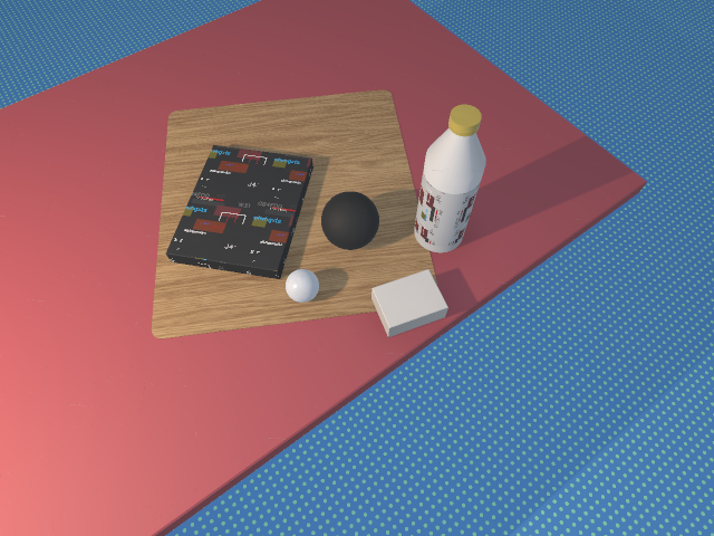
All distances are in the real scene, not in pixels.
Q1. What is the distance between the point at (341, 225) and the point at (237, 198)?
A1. approx. 16 cm

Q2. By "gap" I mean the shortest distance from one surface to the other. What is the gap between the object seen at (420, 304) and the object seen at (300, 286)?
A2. approx. 6 cm

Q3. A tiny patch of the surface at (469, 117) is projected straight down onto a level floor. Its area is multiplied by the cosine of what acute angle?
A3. approx. 0°

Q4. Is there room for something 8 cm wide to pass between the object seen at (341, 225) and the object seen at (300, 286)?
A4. no

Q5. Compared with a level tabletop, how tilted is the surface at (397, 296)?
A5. approx. 0°

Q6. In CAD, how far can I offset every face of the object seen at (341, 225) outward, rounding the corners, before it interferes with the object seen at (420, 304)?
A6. approx. 6 cm

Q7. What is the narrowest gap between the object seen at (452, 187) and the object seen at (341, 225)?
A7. approx. 5 cm

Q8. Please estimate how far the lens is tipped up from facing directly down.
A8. approx. 30°

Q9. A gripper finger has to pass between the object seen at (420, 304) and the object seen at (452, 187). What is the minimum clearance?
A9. approx. 4 cm

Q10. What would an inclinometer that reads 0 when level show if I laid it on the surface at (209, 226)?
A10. approx. 0°

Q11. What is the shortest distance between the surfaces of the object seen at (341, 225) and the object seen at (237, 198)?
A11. approx. 4 cm

